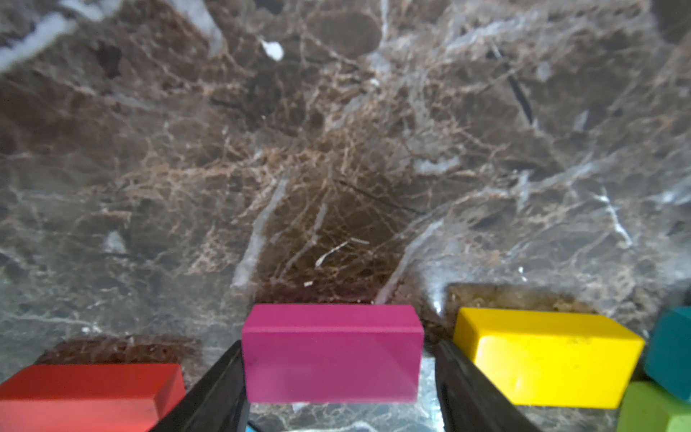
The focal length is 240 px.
Q: What's the lateral misalignment of the yellow brick at pixel x=555, y=359 relative to the jaws? No need to be exact.
A: My estimate is 74 mm right.
Q: In 3D, how far are the fingertips from the magenta block at pixel x=320, y=353? No need to be exact.
A: 19 mm.
Q: How far does the yellow brick at pixel x=555, y=359 lie from the point of view of this shot? No need to be exact.
A: The depth is 83 mm.
